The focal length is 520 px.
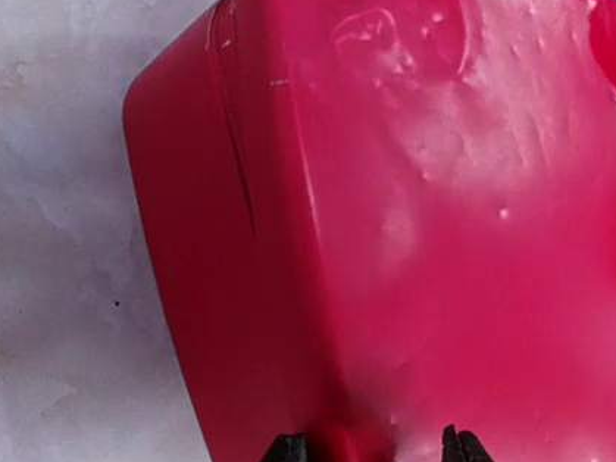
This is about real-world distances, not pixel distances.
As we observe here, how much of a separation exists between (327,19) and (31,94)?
3.47 inches

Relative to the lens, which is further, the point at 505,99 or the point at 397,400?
the point at 505,99

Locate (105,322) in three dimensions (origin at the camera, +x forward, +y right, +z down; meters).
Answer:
(0.135, -0.056, 0.026)

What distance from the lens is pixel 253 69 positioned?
0.309 feet

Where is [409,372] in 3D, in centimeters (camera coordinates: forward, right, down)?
(9.9, 2.0, 2.8)

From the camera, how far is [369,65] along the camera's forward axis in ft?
0.33

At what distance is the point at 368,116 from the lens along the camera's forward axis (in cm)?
9.9

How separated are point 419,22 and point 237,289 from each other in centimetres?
7.2

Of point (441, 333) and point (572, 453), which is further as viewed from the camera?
point (572, 453)

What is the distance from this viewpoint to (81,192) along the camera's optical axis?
0.447 ft

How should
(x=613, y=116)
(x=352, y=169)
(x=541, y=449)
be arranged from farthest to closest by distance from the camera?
(x=613, y=116)
(x=541, y=449)
(x=352, y=169)

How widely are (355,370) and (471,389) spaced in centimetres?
3.2

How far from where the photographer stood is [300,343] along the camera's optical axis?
3.67 inches

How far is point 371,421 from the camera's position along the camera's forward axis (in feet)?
0.30

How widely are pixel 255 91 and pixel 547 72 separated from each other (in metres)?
0.09

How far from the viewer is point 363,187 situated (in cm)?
9.7

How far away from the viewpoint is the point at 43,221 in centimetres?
12.8
